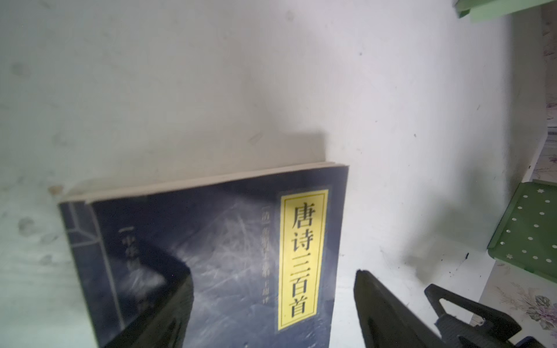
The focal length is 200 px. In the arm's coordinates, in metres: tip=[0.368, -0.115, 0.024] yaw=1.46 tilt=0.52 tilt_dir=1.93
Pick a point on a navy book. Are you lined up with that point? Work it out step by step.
Navy book: at (244, 228)
Where the gripper would land: (260, 265)
Error right in the image ≈ -0.008 m
Error up in the image ≈ 0.023 m
Image right, in the arm's axes = (cos(yaw), sin(yaw)) = (cos(1.46), sin(1.46)) = (0.111, 0.994)
Image up, in the arm's axes = (-sin(yaw), cos(yaw)) = (-0.994, 0.111)
Move = error right × image right + error up × image up = -0.008 × (0.111, 0.994) + 0.023 × (-0.994, 0.111) = (-0.024, -0.005) m
New position = tip + move = (0.368, -0.115) + (-0.024, -0.005) = (0.344, -0.120) m
Length of the move = √((-0.024)² + (-0.005)²) = 0.025 m
Lined up (within 0.02 m)? 0.025 ≥ 0.02, so no
